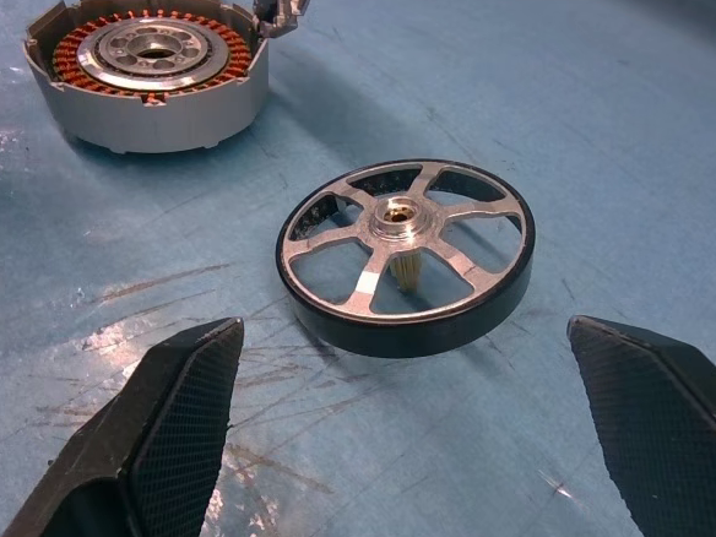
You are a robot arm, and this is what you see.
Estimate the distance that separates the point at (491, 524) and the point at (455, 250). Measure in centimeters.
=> It's about 7.9 centimeters.
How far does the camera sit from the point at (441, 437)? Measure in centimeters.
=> 14.6 centimeters.
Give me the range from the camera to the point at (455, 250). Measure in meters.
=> 0.148 meters.
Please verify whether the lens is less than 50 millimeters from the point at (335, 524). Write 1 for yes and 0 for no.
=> 0
